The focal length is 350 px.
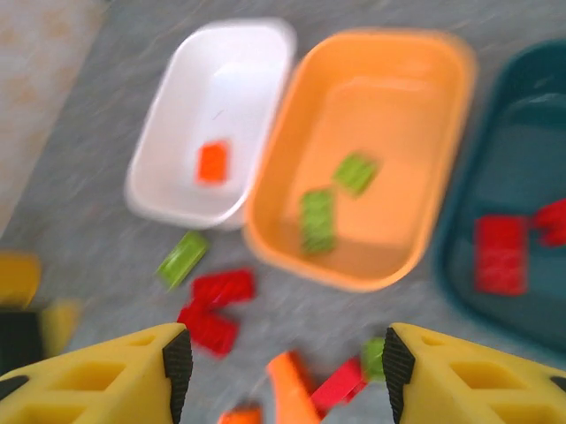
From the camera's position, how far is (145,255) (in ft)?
1.433

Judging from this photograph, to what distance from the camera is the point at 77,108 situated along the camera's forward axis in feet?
1.887

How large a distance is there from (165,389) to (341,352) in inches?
10.99

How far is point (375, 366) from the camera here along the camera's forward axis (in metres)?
0.290

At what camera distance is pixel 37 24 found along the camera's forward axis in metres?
0.600

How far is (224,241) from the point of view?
403mm

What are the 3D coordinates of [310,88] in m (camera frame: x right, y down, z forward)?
(0.026, -0.132, 0.378)

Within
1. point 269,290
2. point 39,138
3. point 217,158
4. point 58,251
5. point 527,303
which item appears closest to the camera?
point 527,303

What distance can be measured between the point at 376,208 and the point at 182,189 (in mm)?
244

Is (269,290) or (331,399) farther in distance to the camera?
(269,290)

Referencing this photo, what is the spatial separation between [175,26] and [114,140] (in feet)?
0.684

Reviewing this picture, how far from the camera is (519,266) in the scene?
27.7 centimetres

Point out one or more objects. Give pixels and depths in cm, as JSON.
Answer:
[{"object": "orange tub", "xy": [390, 97], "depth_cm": 37.9}, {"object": "teal tub", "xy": [513, 168], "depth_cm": 31.6}, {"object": "white tub", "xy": [225, 97], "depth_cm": 46.3}]

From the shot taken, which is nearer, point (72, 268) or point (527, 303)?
point (527, 303)

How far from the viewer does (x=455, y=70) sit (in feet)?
1.040

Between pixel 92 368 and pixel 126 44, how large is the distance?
642 millimetres

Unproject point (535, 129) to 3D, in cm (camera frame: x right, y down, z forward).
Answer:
(23.1, -7.4, 31.8)

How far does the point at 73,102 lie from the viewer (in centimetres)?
58.4
